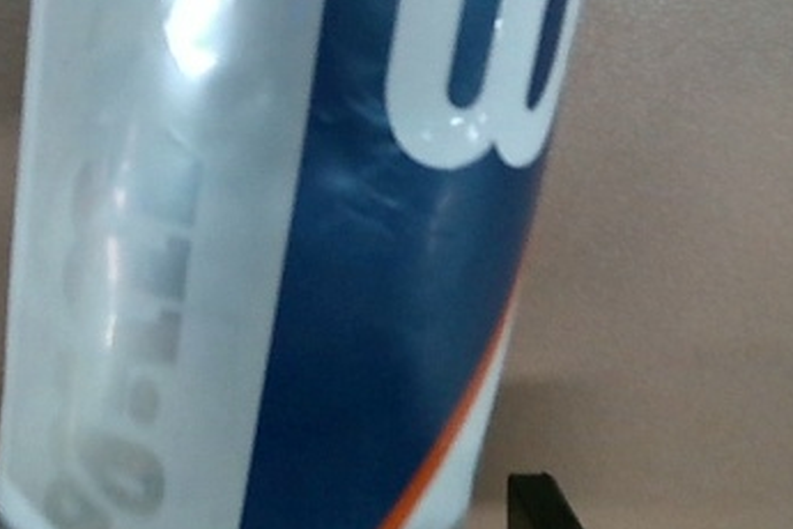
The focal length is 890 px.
### The can seen at (302, 192) — how much sideways and how much up or down to line up, in cm? Leave out the unit. Use signs: + is right and down.
1.0, -6.4

